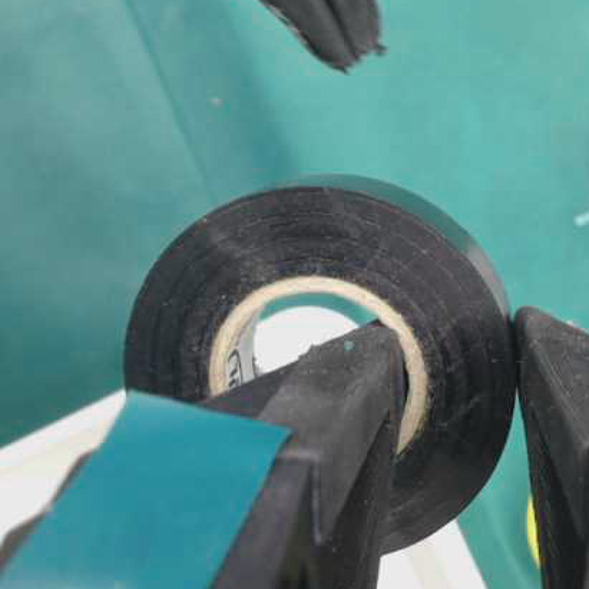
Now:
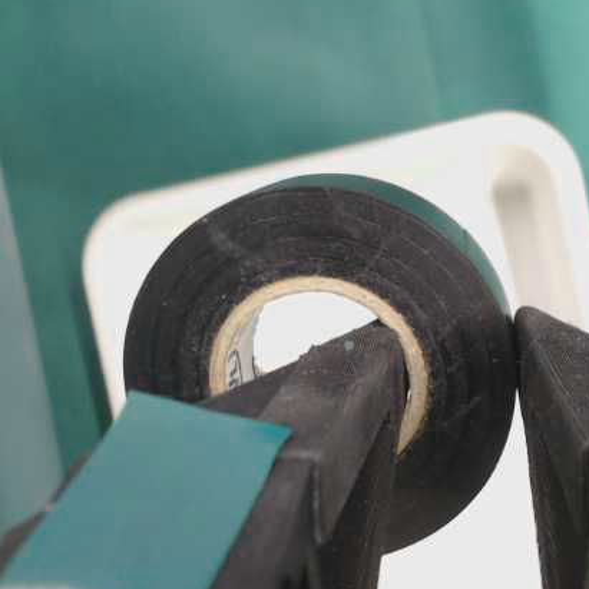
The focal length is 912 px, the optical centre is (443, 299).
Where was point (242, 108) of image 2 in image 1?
[97, 352]
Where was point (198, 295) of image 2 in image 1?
moved
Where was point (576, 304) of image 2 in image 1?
hidden
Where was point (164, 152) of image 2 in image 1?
[37, 407]
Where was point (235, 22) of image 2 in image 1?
[75, 274]
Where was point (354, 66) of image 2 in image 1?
hidden
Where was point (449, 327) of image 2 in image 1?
moved
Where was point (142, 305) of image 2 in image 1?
on the gripper
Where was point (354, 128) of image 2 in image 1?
hidden
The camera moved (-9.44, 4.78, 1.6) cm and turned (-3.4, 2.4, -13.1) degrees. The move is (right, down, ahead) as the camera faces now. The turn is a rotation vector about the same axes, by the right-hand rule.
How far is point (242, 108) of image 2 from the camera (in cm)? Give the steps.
Same point in image 1: (97, 352)
Lens distortion: small
Corrected for the turn = (97, 352) rotated by (3.4, -2.4, 13.1) degrees = (56, 213)
Shift in x = 56 - 242 = -186 px
Pixels from centre = 56 - 443 = -387 px
Depth = (focal length · move right - pixels from centre · move ahead) / shift = (912 · (-9.44) - (-387) · 1.6) / (-186) = (-8609.28 - (-619.2)) / (-186) = -7990.08 / (-186) = 43.0 cm
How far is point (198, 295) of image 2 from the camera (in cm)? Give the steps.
Same point in image 1: it moved, so can't triangulate
Depth by eye ≈ 15.4 cm
